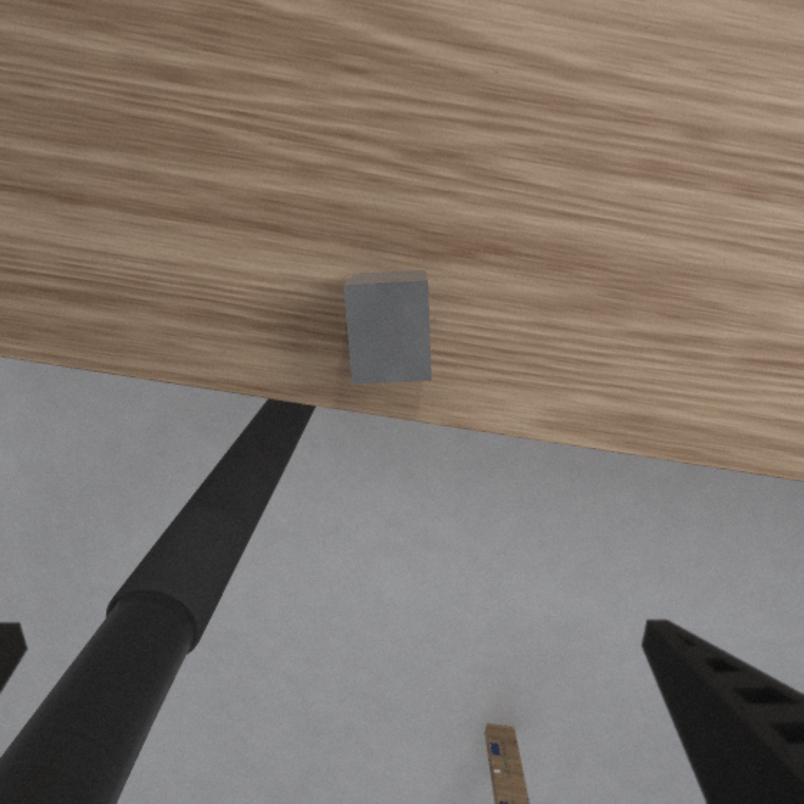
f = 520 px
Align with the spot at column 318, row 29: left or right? Pretty sure it's left.
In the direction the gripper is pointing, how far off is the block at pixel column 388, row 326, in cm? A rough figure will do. The block at pixel column 388, row 326 is 26 cm ahead.
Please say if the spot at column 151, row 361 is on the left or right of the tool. Left, as far as I can tell.
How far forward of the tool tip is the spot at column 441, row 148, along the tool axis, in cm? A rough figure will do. 33 cm in the pointing direction.
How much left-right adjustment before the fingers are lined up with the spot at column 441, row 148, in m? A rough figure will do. About 0.04 m to the right, I think.
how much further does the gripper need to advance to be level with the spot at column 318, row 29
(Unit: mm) The spot at column 318, row 29: 335 mm.
